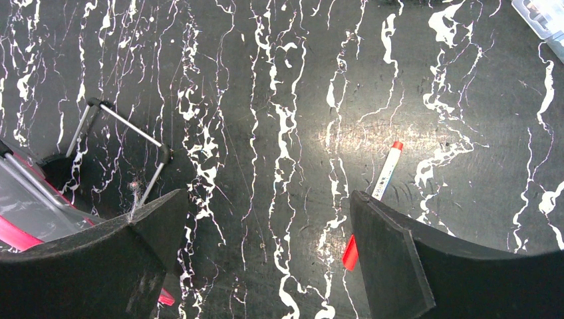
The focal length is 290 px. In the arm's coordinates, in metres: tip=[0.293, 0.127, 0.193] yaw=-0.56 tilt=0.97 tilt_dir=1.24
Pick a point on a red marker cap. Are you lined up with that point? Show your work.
Red marker cap: at (349, 249)
Where the gripper would land if it went straight down: (325, 187)
Offset right in the image ≈ 0.024 m
Offset up in the image ≈ -0.065 m
Image right, in the arm's axes = (cos(yaw), sin(yaw)) = (cos(-0.56), sin(-0.56)) = (0.847, -0.531)
Image up, in the arm's axes = (-sin(yaw), cos(yaw)) = (0.531, 0.847)
Move = offset right · image right + offset up · image up = 0.024 · (0.847, -0.531) + (-0.065) · (0.531, 0.847) = (-0.014, -0.068) m
Target = tip + move = (0.293, 0.127) + (-0.014, -0.068) = (0.279, 0.059) m
Distance to move = √((-0.014)² + (-0.068)²) = 0.069 m
Lined up (within 0.02 m)? 0.069 ≥ 0.02, so no
